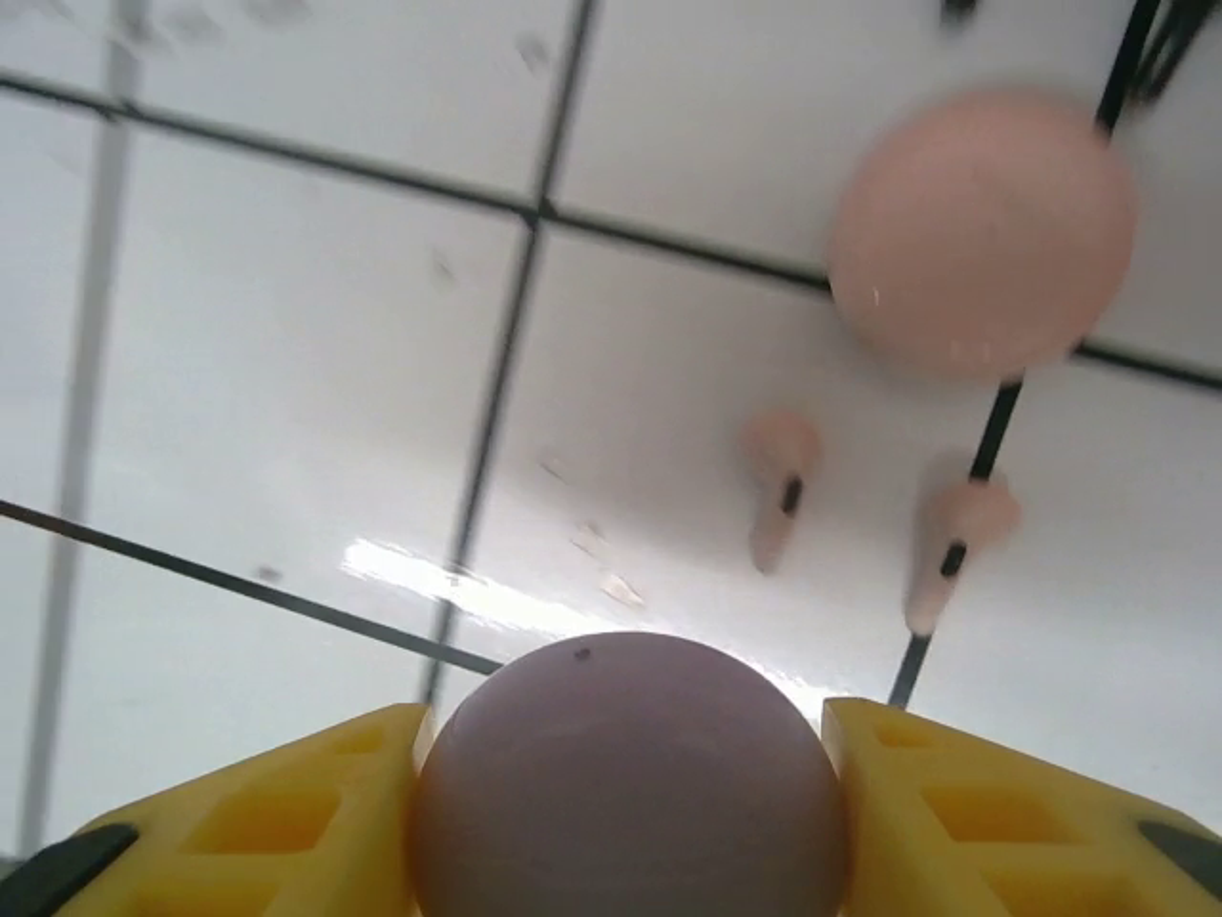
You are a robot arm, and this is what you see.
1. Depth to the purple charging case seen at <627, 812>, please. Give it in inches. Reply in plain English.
Roughly 2.8 inches from the viewpoint.
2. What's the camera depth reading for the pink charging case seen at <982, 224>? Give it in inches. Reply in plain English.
I'd estimate 5.3 inches.
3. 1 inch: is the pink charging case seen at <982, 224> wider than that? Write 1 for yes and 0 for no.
1
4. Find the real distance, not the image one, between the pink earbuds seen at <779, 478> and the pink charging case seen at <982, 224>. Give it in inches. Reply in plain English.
The distance is about 2.3 inches.
